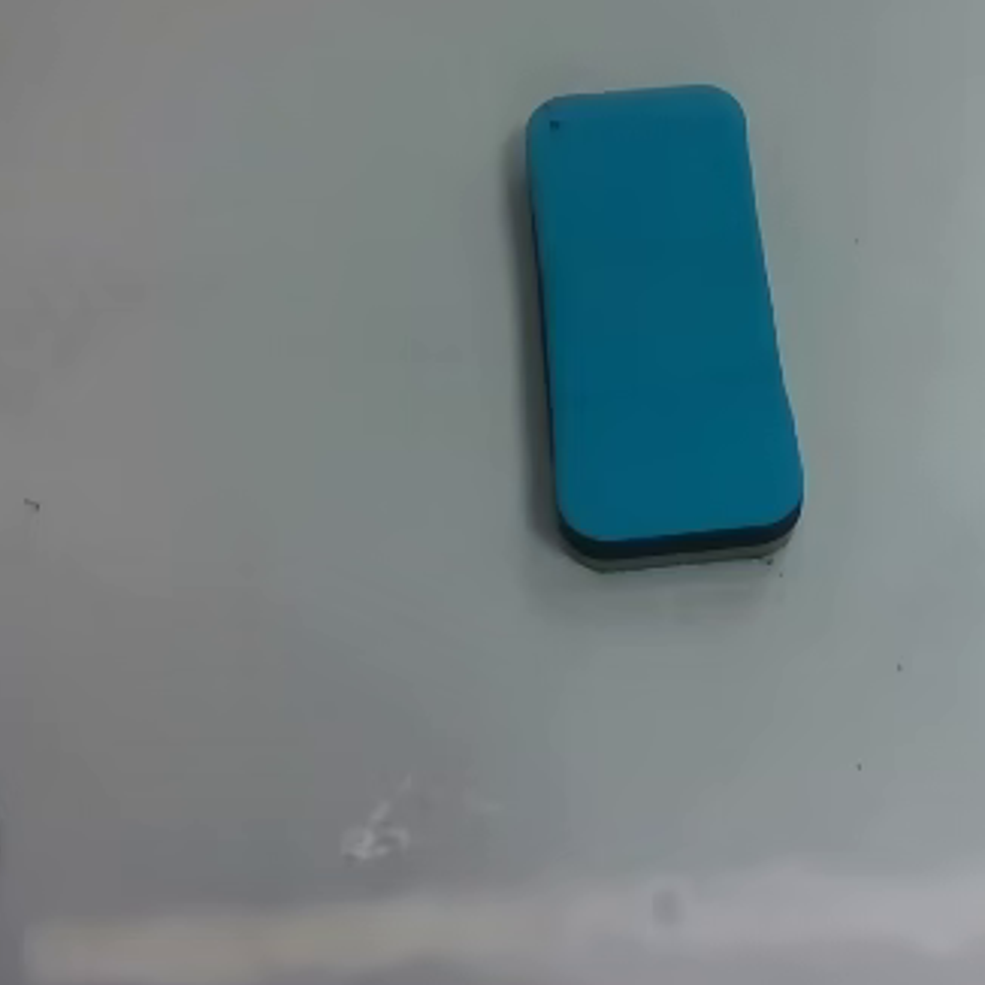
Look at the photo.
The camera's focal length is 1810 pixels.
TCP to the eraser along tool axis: 30 cm
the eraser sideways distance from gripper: 1 cm left
